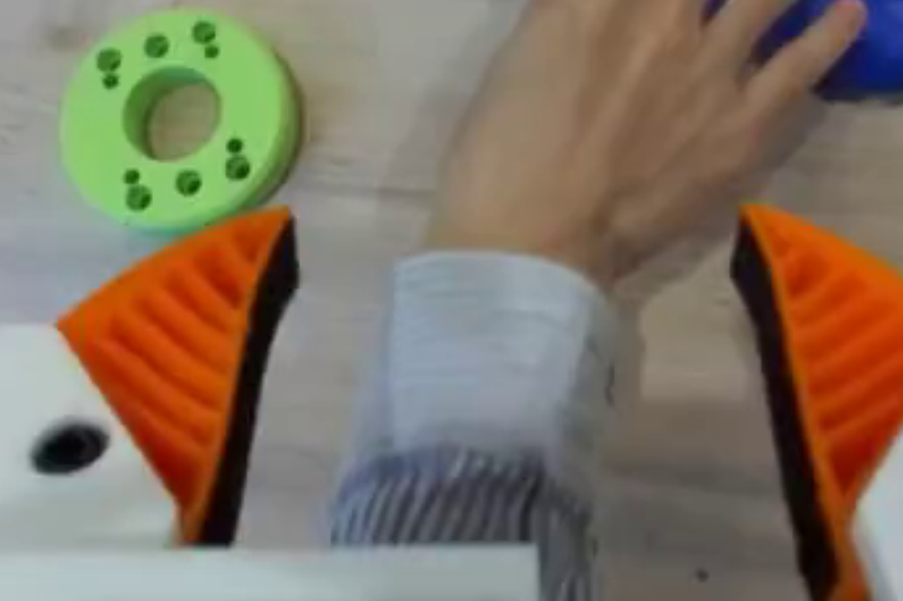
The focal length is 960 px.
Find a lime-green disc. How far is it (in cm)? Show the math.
Location: (177, 48)
Edges: (61, 120), (300, 120)
Span in the image = 300 - 61 = 239 px
Physical span ≈ 9.1 cm
Depth = focal length × physical span / span in the image = 960 × 9.1 / 239 = 36.6 cm
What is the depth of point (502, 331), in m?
0.255
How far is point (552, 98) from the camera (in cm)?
29.0
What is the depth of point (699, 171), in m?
0.303
